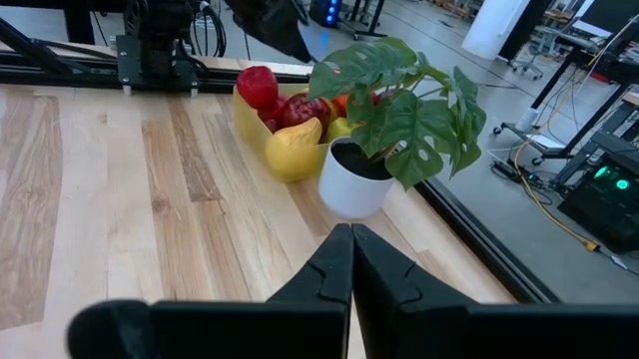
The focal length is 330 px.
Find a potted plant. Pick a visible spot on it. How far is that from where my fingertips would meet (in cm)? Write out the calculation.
Where the fingertips would meet: pixel (351, 235), depth ~ 10.9 cm
Potted plant: pixel (431, 121), depth ~ 32.3 cm
Forward = object depth - fingertip depth = 32.3 - 10.9 = 21.4 cm
Right of the fingertips ~ 10.1 cm
Down from the fingertips ~ -7.8 cm
Distance = sqrt(forward**2 + right**2 + down**2) = sqrt(21.4**2 + 10.1**2 + (-7.8)**2) = 24.9 cm
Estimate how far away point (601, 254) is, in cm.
215.9
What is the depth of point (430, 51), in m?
5.014
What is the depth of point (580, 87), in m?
3.632
